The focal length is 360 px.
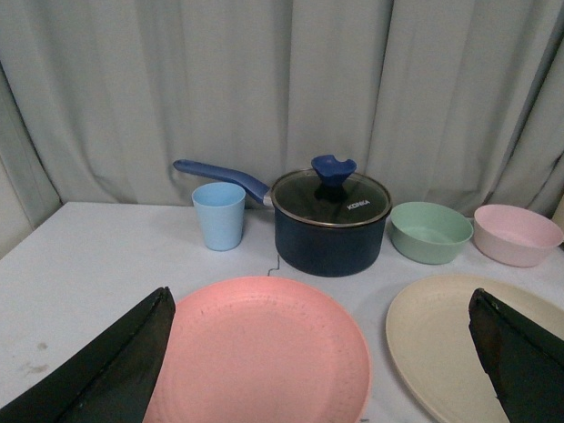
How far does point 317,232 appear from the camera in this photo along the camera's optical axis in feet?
1.531

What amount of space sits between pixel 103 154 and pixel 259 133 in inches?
10.55

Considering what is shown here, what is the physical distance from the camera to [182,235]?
0.590 meters

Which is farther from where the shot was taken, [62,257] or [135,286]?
[62,257]

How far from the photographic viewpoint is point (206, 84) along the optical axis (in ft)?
1.690

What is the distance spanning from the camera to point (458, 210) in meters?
0.642

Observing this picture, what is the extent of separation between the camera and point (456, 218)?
0.581 metres

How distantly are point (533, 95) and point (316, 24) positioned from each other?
33.9cm

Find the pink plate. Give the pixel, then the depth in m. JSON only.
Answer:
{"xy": [264, 350], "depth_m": 0.393}

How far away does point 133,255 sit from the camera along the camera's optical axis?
0.543m

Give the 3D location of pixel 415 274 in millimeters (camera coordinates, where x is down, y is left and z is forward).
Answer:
(90, -190, 517)

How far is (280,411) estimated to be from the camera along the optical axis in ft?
1.093

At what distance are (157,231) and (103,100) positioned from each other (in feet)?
0.711

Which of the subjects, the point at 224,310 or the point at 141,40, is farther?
the point at 141,40

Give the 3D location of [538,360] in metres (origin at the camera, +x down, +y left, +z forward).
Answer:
(0.031, -0.054, 0.075)

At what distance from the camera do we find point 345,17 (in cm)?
46.5

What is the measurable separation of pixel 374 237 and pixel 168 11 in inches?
16.04

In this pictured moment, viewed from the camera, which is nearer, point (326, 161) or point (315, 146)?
point (326, 161)
